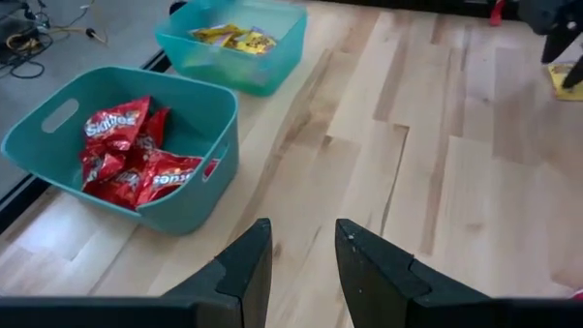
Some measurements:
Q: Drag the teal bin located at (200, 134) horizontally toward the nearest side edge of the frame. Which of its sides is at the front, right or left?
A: left
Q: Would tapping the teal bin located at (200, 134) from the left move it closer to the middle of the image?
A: yes
